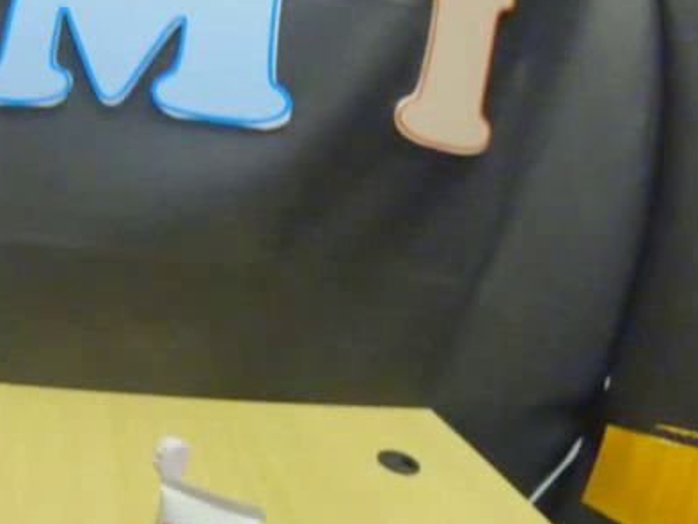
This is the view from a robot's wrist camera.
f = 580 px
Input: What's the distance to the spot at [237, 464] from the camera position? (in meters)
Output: 0.566 meters
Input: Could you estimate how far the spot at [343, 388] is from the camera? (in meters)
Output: 0.769 meters
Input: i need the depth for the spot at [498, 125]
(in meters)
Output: 0.688 meters
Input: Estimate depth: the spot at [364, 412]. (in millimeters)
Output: 792 millimeters
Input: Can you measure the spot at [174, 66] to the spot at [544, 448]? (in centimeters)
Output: 82.1 centimeters
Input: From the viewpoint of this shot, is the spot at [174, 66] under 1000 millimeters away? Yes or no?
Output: yes
